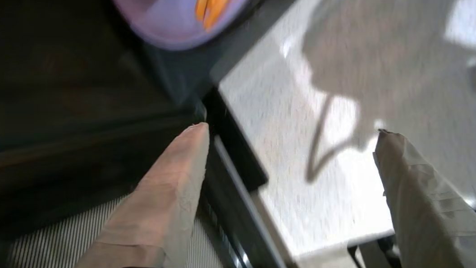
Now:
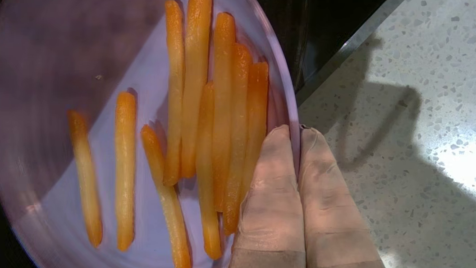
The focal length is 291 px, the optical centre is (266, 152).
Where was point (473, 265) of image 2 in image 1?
[454, 100]
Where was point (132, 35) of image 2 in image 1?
out of view
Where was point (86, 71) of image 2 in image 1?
out of view
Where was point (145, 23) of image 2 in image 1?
out of view
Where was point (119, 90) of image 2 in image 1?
out of view
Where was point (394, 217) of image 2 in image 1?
[399, 59]
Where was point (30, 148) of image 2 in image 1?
out of view
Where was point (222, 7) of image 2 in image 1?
out of view
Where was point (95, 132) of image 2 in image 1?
out of view
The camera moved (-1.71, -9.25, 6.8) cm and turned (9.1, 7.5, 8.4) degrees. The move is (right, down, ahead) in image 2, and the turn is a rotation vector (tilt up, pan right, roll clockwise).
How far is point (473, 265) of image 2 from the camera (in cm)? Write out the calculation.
In image 1: (454, 100)
Lens distortion: small
With the camera's turn undone = (454, 100) rotated by (-9.1, -7.5, -8.4) degrees = (395, 127)
Parallax in y = 127 - 265 = -138 px
Pixels from centre = 127 - 152 = -25 px
Depth = (focal length × move down - pixels from centre × move ahead) / parallax = (291 × (-9.25) - (-25) × 6.8) / (-138) = (-2691.75 - (-170)) / (-138) = -2521.75 / (-138) = 18.3 cm
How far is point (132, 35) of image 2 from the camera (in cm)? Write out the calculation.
In image 1: out of view, so can't triangulate
Depth by eye ≈ 17.2 cm
